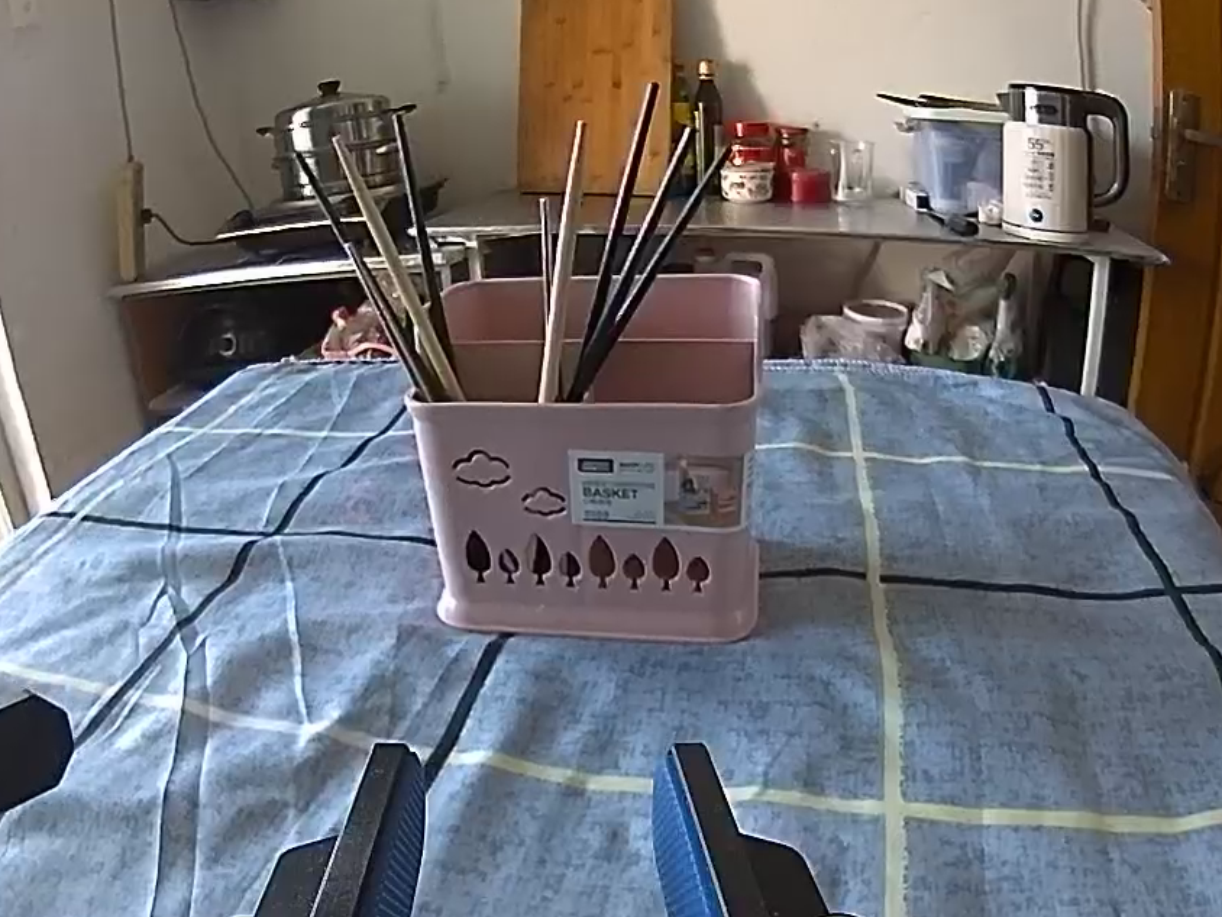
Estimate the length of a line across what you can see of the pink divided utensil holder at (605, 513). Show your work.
True size ≈ 13.8 cm
Edge pixels: (419, 450), (753, 459)
Size in the image = √((753 - 419)² + (459 - 450)²) = 334 px
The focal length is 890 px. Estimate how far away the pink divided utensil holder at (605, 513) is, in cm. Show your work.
Depth = focal length · true size / size in the image = 890 · 13.8 / 334 = 36.8 cm
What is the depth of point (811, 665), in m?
0.352
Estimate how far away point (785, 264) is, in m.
1.618
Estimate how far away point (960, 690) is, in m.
0.324
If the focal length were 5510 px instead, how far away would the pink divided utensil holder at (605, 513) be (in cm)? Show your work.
Depth = focal length · true size / size in the image = 5510 · 13.8 / 334 = 227.7 cm
